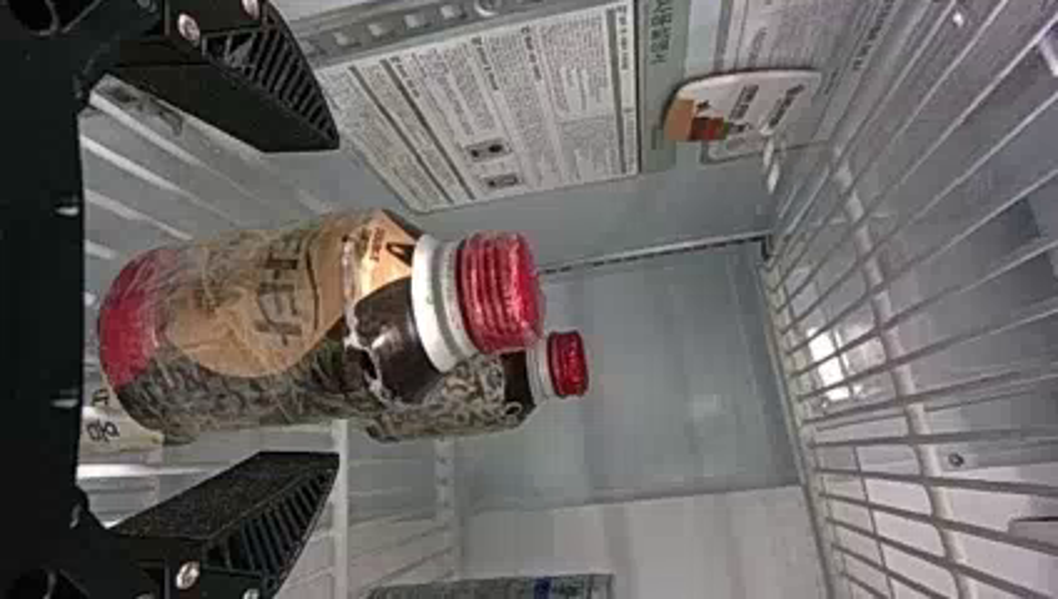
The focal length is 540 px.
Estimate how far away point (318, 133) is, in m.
0.157
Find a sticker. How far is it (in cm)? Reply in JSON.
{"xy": [487, 116], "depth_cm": 25.8}
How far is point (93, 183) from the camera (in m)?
0.175
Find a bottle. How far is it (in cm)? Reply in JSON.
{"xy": [298, 325], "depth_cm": 14.7}
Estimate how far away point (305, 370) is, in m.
0.149
